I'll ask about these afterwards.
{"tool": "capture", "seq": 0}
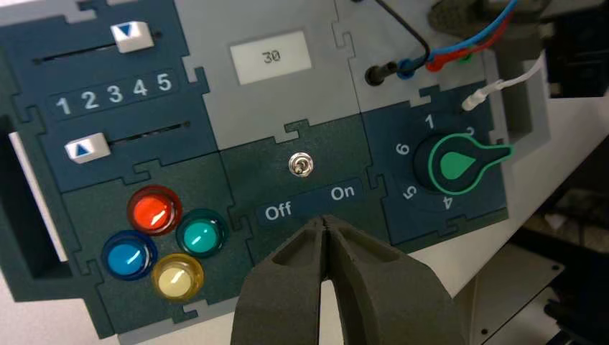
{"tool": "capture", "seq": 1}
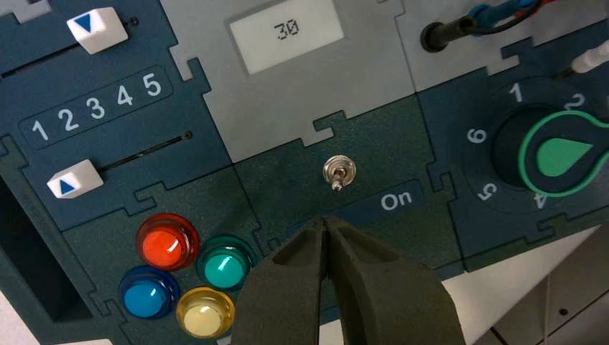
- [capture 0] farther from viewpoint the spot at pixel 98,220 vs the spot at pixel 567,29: the spot at pixel 98,220
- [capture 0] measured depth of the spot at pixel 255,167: 21 centimeters
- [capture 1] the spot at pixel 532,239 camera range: 18 centimeters
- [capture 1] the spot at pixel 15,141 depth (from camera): 15 centimeters
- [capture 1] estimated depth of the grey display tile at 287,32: 15 centimeters
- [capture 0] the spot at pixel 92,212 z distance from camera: 19 centimeters
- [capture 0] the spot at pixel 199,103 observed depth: 20 centimeters
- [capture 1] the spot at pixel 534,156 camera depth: 14 centimeters
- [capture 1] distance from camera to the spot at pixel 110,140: 15 centimeters
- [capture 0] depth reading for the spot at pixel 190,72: 19 centimeters
